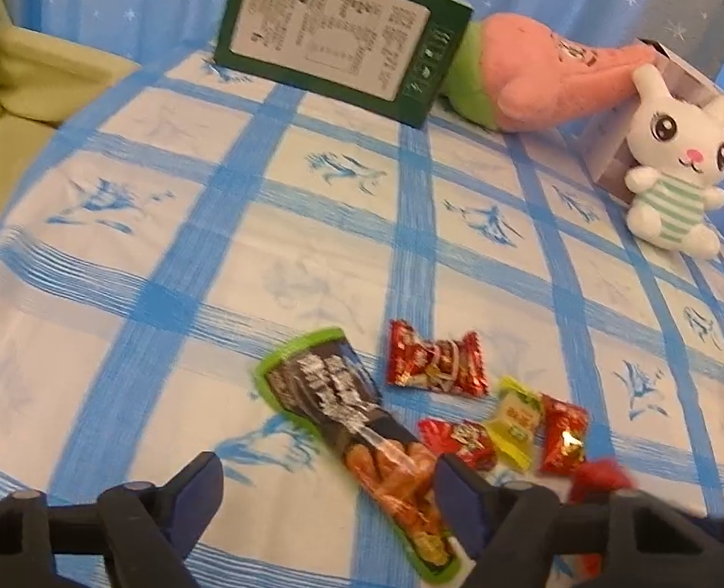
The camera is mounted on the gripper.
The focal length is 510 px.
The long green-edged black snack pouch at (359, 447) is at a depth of 0.19m.
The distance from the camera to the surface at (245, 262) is 0.26m.
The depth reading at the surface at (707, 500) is 0.26m.
